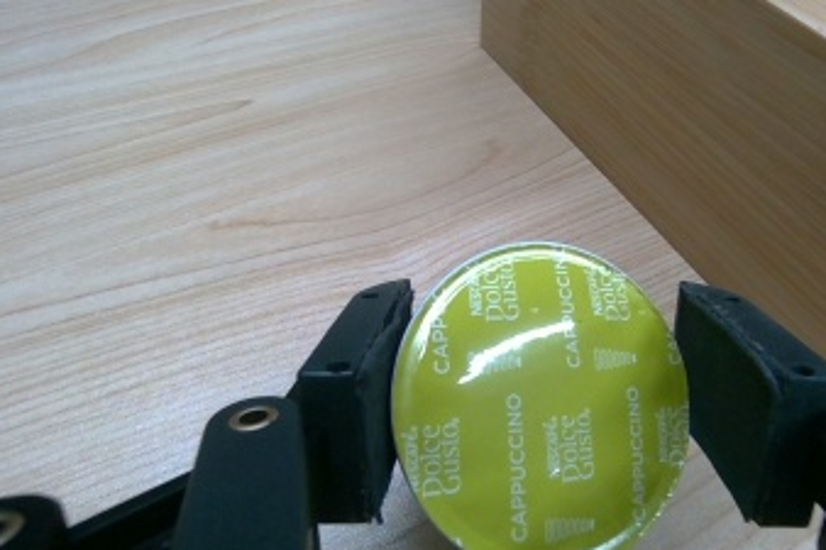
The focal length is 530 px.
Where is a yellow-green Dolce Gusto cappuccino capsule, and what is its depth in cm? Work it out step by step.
Position in the image: (543, 399)
Opposite edges: (394, 409), (687, 409)
Apparent size = 687 - 394 = 293 px
Real size ≈ 4.4 cm
Depth = focal length × real size / apparent size = 530 × 4.4 / 293 = 8.0 cm
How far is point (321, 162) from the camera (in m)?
0.182
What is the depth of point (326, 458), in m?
0.067
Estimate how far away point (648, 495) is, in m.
0.077
